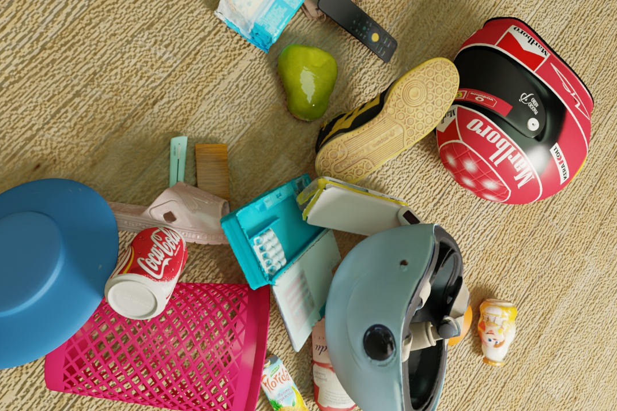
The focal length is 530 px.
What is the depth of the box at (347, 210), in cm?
75.6
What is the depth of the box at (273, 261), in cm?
69.7
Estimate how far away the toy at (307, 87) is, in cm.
77.7
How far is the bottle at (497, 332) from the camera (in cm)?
89.9
